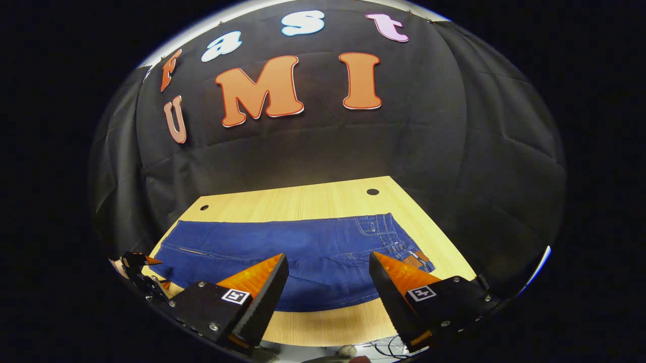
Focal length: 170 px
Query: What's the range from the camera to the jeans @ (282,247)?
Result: ~39.2 centimetres
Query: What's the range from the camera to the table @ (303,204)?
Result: ~60.6 centimetres
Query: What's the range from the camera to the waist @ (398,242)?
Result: ~35.9 centimetres
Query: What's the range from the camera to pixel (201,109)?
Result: ~49.4 centimetres
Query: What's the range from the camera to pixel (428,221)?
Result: ~42.3 centimetres
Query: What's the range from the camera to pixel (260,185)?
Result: ~74.2 centimetres
